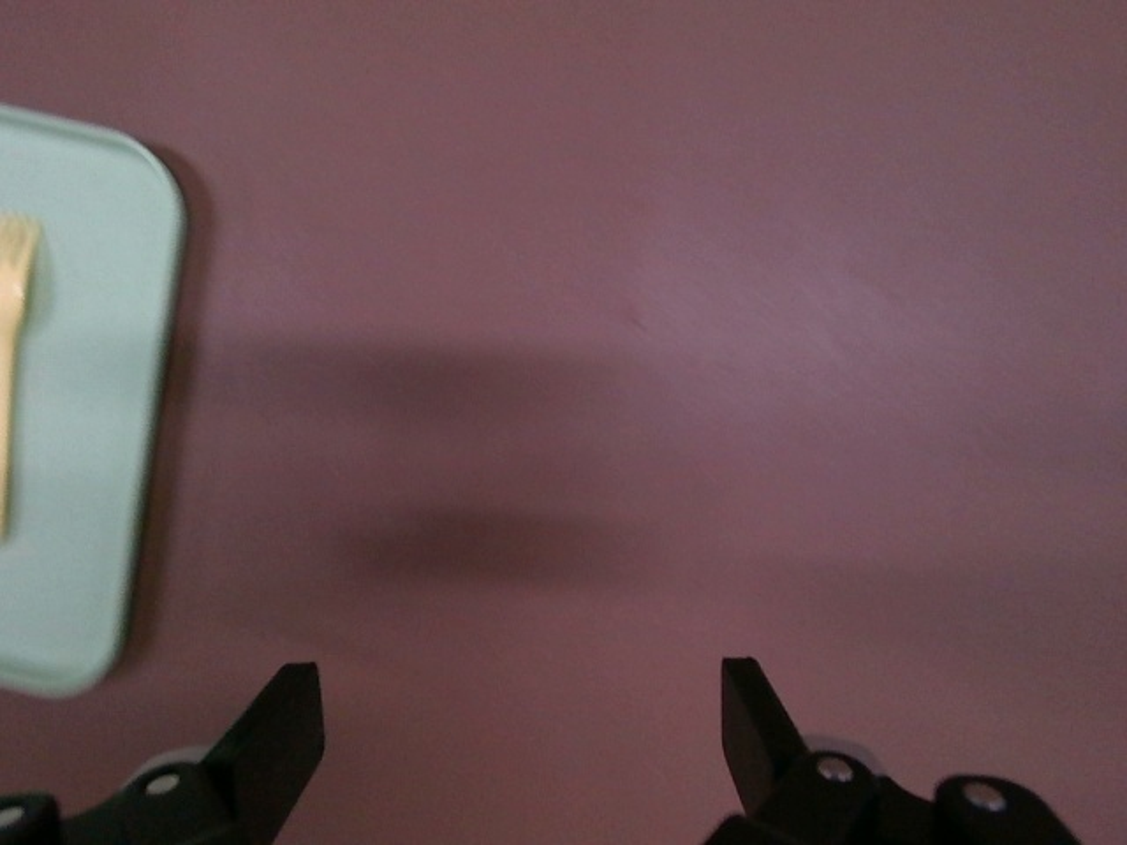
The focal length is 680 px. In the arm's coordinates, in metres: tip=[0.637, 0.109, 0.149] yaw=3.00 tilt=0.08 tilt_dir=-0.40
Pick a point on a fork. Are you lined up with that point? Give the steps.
Fork: at (18, 229)
Where the gripper would land: (566, 521)
Gap right in the image ≈ -0.254 m
Gap up in the image ≈ 0.140 m
Image right, in the arm's axes = (cos(yaw), sin(yaw)) = (cos(3.00), sin(3.00)) = (-0.990, 0.141)
Image up, in the arm's axes = (-sin(yaw), cos(yaw)) = (-0.141, -0.990)
Move = gap right × image right + gap up × image up = -0.254 × (-0.990, 0.141) + 0.140 × (-0.141, -0.990) = (0.232, -0.174) m
Target = tip + move = (0.637, 0.109) + (0.232, -0.174) = (0.869, -0.065) m
Length of the move = √(0.232² + (-0.174)²) = 0.290 m
Lined up (within 0.02 m)? 0.290 ≥ 0.02, so no
